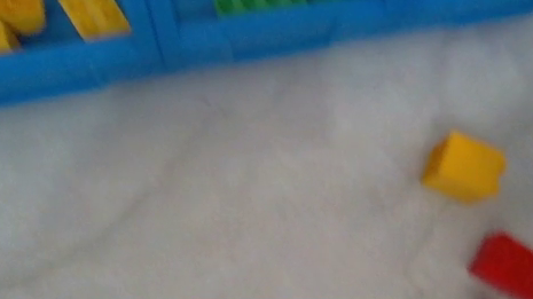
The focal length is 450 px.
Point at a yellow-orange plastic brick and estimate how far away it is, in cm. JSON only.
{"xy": [92, 9], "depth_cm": 30.0}
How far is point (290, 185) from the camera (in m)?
0.311
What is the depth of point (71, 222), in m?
0.297
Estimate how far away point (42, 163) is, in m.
0.302
